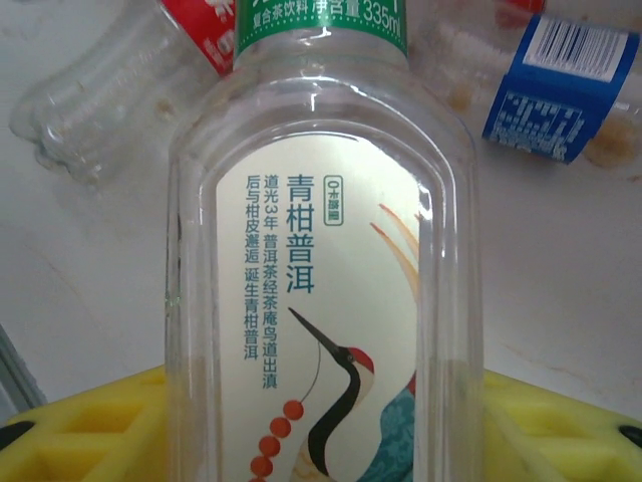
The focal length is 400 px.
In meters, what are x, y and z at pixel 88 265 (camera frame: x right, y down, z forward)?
(-0.153, 0.016, 0.261)

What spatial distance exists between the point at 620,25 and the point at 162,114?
0.280 meters

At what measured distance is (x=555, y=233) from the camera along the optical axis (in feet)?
0.647

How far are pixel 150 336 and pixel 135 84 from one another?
0.153 metres

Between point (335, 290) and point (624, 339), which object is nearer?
point (335, 290)

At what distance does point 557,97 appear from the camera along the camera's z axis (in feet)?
0.518

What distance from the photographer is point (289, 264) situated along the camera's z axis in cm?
6.0

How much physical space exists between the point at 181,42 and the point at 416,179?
21.7 centimetres

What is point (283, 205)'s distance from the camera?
62mm

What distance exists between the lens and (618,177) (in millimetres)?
196

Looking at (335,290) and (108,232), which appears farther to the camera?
(108,232)

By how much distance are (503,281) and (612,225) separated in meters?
0.059

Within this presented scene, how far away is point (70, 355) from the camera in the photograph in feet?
0.816

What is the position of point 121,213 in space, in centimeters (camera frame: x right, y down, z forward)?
(-13.2, -1.9, 26.3)

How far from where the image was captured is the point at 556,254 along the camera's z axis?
0.195 meters

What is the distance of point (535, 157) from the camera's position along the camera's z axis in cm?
20.8

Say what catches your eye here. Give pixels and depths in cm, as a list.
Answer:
- blue-labelled bottle (562, 84): 15.6 cm
- cream crane label (321, 302): 5.9 cm

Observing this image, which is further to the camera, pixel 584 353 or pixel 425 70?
pixel 425 70
